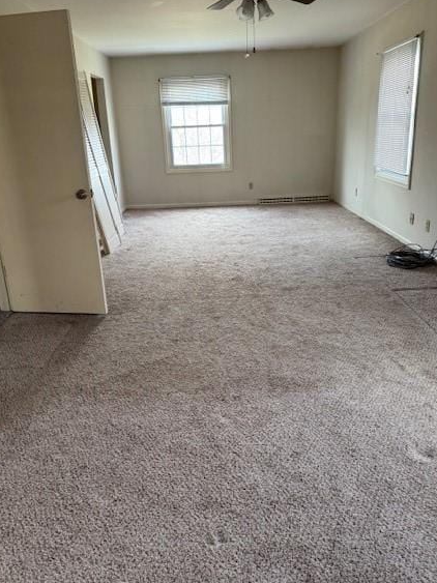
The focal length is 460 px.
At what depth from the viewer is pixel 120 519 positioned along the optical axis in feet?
5.39

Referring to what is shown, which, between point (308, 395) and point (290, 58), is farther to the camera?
point (290, 58)

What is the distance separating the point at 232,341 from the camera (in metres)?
2.97

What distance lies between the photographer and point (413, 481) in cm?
177

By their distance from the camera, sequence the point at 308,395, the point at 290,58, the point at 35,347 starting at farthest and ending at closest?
the point at 290,58 > the point at 35,347 > the point at 308,395

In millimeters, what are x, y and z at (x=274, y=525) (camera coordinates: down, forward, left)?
(804, 1597, -194)

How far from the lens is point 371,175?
6040 mm

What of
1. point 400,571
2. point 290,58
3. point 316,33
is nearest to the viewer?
point 400,571

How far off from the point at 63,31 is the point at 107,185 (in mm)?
2952

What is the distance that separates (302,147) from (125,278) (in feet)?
15.3

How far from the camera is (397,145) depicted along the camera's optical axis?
5081 millimetres

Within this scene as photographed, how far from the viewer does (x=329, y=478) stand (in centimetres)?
179

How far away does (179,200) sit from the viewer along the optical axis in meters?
7.87

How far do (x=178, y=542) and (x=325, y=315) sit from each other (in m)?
2.08

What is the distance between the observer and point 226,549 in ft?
4.96

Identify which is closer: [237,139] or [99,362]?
[99,362]

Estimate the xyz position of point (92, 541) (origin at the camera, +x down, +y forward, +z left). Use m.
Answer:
(0.83, 1.56, 0.42)

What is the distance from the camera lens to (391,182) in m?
5.31

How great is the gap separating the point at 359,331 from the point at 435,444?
3.75ft

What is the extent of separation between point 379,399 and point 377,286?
1.72 metres

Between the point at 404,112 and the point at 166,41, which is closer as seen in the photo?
the point at 404,112

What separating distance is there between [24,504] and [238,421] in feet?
3.07

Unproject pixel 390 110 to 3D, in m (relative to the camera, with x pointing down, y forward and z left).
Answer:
(-2.05, 5.19, -1.95)
